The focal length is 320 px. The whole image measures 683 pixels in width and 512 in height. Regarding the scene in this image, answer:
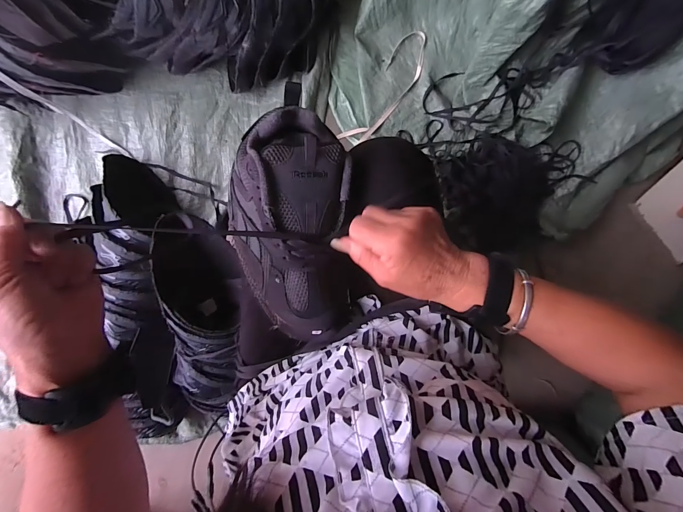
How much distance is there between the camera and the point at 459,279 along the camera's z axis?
0.289 meters

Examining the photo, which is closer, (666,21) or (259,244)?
(259,244)

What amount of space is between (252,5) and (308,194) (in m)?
0.474

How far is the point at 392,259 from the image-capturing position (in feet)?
0.914

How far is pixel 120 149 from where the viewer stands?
717 millimetres

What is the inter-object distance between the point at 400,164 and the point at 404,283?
0.145 metres

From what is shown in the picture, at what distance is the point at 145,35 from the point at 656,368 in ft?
2.645

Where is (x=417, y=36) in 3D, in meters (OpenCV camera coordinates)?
(0.177, -0.509, 0.745)

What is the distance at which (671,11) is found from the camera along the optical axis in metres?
0.555

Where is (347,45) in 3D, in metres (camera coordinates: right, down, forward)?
(0.014, -0.483, 0.736)

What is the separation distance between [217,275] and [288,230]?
14.67 inches

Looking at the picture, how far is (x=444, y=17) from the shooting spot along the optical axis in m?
0.720

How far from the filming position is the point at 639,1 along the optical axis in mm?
551

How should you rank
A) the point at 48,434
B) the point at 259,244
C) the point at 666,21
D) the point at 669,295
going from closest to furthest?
the point at 48,434 < the point at 259,244 < the point at 666,21 < the point at 669,295

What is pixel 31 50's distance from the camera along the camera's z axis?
0.530 metres

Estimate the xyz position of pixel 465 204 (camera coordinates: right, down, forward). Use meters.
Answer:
(0.279, -0.117, 0.725)

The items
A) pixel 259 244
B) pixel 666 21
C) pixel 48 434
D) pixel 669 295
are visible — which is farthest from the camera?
pixel 669 295

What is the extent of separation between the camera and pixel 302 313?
33.7 centimetres

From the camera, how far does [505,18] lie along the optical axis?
24.56 inches

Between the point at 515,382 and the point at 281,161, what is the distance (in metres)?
0.980

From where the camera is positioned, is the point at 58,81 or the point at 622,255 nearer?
the point at 58,81

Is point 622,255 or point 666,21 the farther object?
point 622,255

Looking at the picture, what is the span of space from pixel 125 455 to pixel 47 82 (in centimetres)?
66.4
